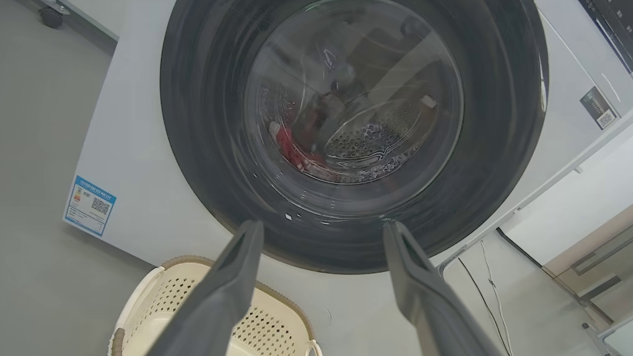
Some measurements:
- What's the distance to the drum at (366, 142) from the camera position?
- 0.467 m
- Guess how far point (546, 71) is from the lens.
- 0.324 m
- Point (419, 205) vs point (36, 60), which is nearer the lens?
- Point (419, 205)
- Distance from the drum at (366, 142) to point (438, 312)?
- 0.415 m
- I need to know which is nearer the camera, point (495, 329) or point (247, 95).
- Point (247, 95)
